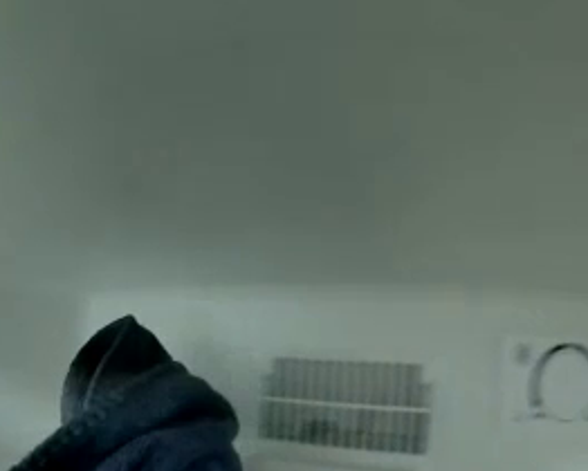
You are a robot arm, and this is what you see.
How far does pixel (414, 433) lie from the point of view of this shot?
Looks like 156 millimeters.
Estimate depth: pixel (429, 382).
It's roughly 164 millimeters from the lens.
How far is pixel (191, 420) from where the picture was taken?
Around 88 millimeters.
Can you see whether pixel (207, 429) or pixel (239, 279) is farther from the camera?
pixel (239, 279)
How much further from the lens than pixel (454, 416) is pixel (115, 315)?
Around 36 millimeters, I think.
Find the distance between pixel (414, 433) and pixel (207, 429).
They're about 119 millimeters apart.
